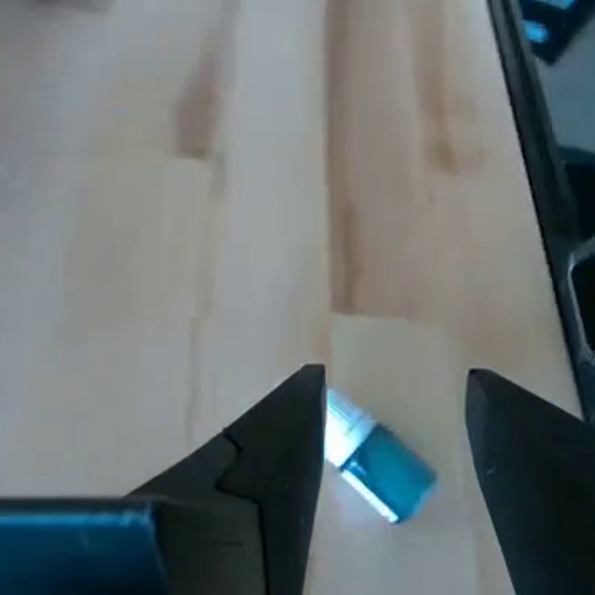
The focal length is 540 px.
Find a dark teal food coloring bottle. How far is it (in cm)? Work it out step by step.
Position in the image: (380, 468)
Edge pixels: (344, 480), (390, 431)
Size in pixels = √((390 - 344)² + (480 - 431)²) = 67 px
Real size ≈ 1.9 cm
Depth = focal length · real size / size in pixels = 540 · 1.9 / 67 = 15.3 cm
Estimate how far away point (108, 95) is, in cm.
19.3
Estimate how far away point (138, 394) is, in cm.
15.3
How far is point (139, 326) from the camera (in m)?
0.161
